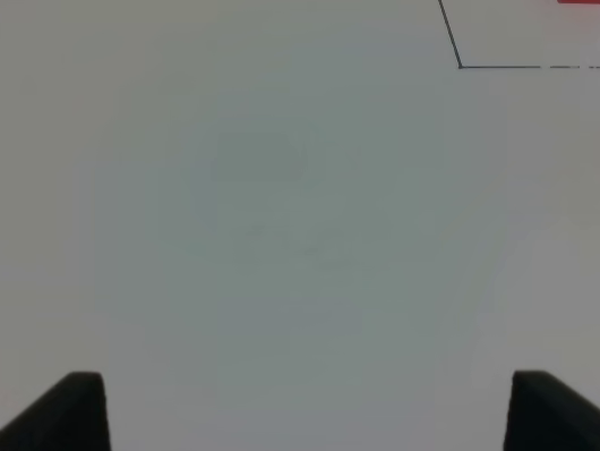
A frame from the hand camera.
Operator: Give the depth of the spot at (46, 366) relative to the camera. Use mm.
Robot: 357
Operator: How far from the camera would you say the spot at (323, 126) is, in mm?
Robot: 489
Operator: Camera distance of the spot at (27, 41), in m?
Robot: 0.518
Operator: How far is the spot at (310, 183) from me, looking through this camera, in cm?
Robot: 45.4
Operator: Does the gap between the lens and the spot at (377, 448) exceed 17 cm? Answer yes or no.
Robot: yes
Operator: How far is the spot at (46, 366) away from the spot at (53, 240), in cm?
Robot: 8.2
